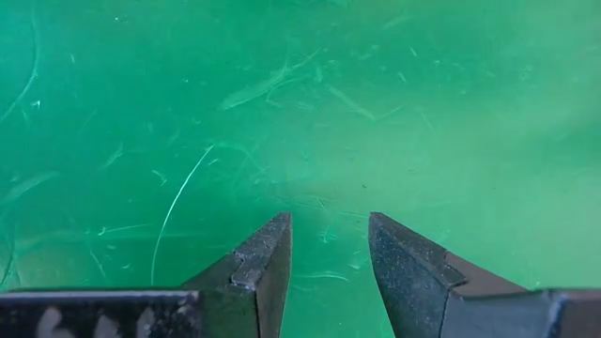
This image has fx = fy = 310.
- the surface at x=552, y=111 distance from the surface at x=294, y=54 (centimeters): 18.0
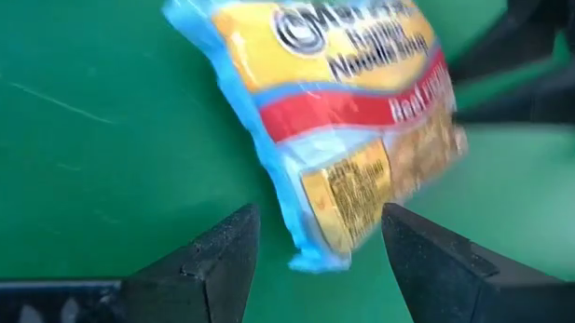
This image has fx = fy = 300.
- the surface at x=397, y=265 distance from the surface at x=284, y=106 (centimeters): 6.5
